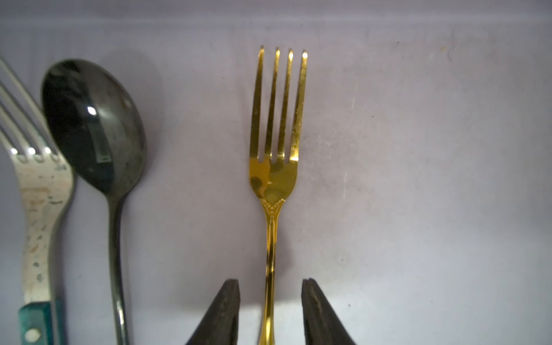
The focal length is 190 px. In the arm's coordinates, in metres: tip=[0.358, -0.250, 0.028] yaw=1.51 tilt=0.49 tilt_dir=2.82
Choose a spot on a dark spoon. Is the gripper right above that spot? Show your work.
Dark spoon: at (92, 125)
Spot straight below the gripper: (271, 278)
Gap right in the picture ≈ -0.073 m
Gap up in the picture ≈ 0.071 m
Picture right, in the arm's axes = (cos(yaw), sin(yaw)) = (cos(1.51), sin(1.51)) = (0.061, 0.998)
Picture up, in the arm's axes = (-sin(yaw), cos(yaw)) = (-0.998, 0.061)
Move = gap right · picture right + gap up · picture up = -0.073 · (0.061, 0.998) + 0.071 · (-0.998, 0.061) = (-0.075, -0.069) m
New position = tip + move = (0.358, -0.250) + (-0.075, -0.069) = (0.283, -0.319) m
Distance to move = √((-0.075)² + (-0.069)²) = 0.102 m
Lined up (within 0.02 m)? 0.102 ≥ 0.02, so no
